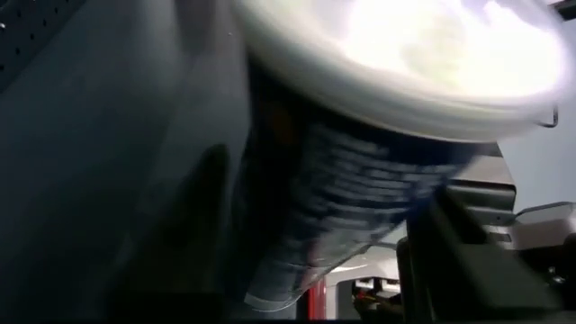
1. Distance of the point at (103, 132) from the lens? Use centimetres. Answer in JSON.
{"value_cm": 27.5}
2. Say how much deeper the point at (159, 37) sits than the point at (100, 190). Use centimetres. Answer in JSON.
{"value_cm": 12.2}
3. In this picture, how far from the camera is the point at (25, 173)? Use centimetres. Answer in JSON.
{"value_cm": 24.2}
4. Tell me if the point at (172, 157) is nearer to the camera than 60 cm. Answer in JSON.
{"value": true}
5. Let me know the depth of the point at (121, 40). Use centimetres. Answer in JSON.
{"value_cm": 35.3}
